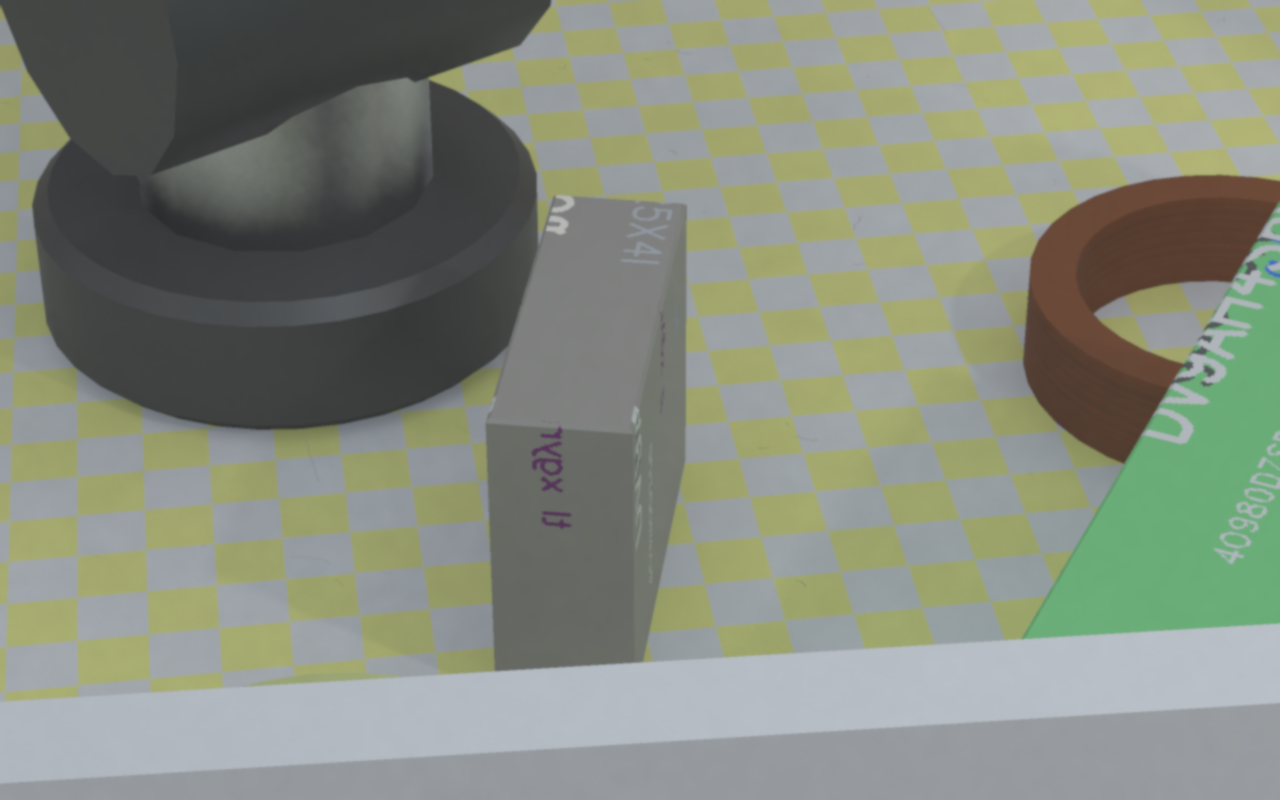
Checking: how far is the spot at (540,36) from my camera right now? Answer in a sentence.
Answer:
In this image, the depth of the spot at (540,36) is roughly 91 centimetres.
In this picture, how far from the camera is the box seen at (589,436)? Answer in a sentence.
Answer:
The estimated depth of the box seen at (589,436) from the camera is 64 centimetres.
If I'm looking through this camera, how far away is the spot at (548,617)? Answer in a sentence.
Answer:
Relative to the camera, the spot at (548,617) sits at a depth of 67 centimetres.
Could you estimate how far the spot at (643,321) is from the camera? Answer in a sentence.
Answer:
From the viewpoint of this photo, the spot at (643,321) is 67 centimetres away.
